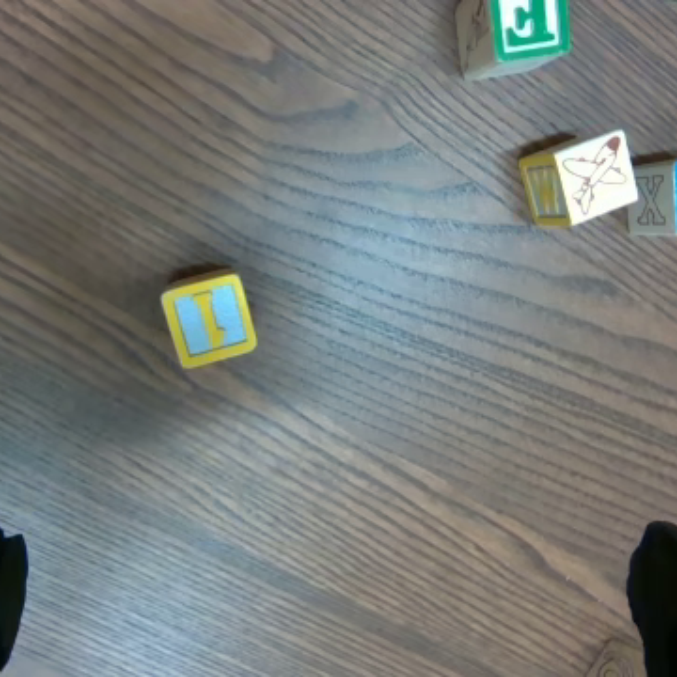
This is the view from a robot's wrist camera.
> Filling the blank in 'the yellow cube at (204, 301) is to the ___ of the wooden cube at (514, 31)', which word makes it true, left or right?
Left.
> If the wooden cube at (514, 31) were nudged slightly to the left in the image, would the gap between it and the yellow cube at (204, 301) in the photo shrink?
Yes.
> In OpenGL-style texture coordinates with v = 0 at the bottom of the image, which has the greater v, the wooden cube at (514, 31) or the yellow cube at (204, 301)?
The wooden cube.
